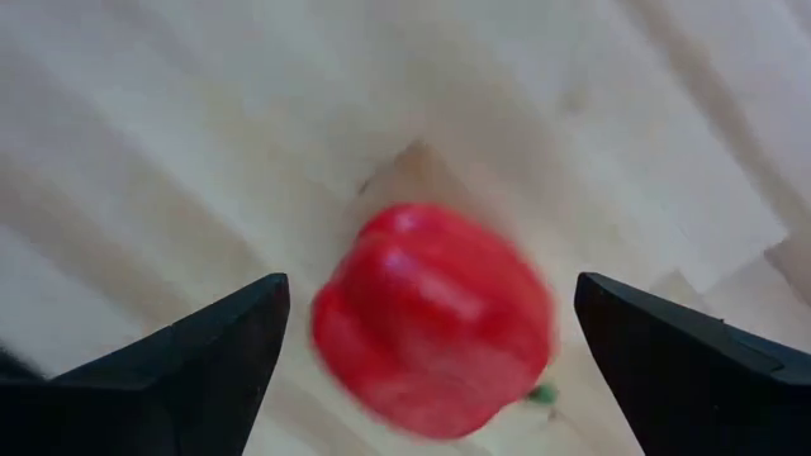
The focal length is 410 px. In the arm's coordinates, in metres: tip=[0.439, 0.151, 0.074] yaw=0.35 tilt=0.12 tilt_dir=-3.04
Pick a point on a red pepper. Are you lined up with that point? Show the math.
Red pepper: at (432, 305)
Spot straight below the gripper: (447, 223)
Gap right in the picture ≈ -0.003 m
Gap up in the picture ≈ -0.017 m
Picture right, in the arm's axes = (cos(yaw), sin(yaw)) = (cos(0.35), sin(0.35)) = (0.939, 0.343)
Picture up, in the arm's axes = (-sin(yaw), cos(yaw)) = (-0.343, 0.939)
Move = gap right × picture right + gap up × picture up = -0.003 × (0.939, 0.343) + (-0.017) × (-0.343, 0.939) = (0.003, -0.017) m
New position = tip + move = (0.439, 0.151) + (0.003, -0.017) = (0.442, 0.134) m
Distance to move = √(0.003² + (-0.017)²) = 0.017 m
Lined up (within 0.02 m)? 0.017 < 0.02, so yes
